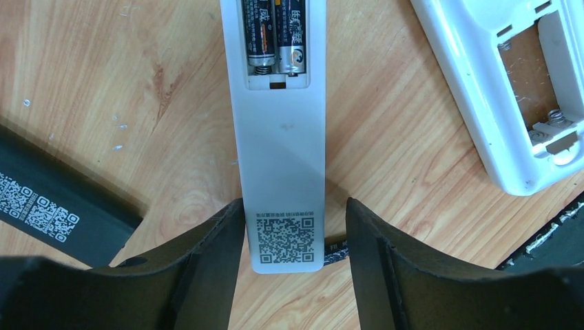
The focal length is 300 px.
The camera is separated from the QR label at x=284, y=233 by 135 mm.
